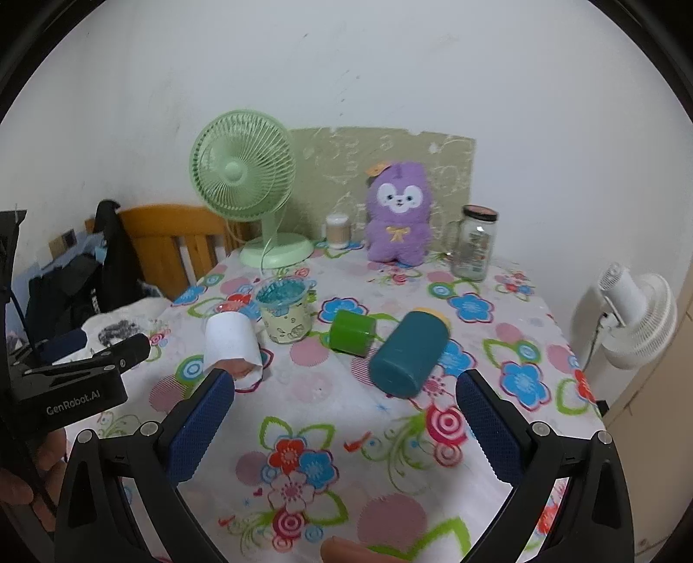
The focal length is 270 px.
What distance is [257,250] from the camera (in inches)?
22.71

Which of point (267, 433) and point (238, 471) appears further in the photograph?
point (267, 433)

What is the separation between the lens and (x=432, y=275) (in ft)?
1.691

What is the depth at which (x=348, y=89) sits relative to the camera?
18.31 inches

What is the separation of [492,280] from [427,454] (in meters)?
0.408

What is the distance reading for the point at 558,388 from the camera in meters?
0.256

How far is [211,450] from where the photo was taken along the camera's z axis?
21.5 cm

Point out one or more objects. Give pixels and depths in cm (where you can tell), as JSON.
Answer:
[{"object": "larger teal cup", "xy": [409, 353], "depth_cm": 26.8}, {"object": "small green cup", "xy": [351, 334], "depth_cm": 31.3}, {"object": "white fan", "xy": [634, 318]}]

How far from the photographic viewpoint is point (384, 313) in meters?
0.411

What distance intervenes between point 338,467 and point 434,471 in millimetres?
90

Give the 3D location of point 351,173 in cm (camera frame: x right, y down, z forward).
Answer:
(1.7, -28.3, 57.5)

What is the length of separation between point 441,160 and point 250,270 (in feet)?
1.598

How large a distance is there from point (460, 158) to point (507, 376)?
0.467 metres

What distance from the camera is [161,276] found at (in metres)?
0.833

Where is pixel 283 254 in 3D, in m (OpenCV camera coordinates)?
(-0.132, -0.088, 0.559)

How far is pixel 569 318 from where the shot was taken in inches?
24.41

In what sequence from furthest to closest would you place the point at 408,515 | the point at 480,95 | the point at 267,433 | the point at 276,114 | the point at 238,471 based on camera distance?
the point at 276,114
the point at 480,95
the point at 267,433
the point at 238,471
the point at 408,515
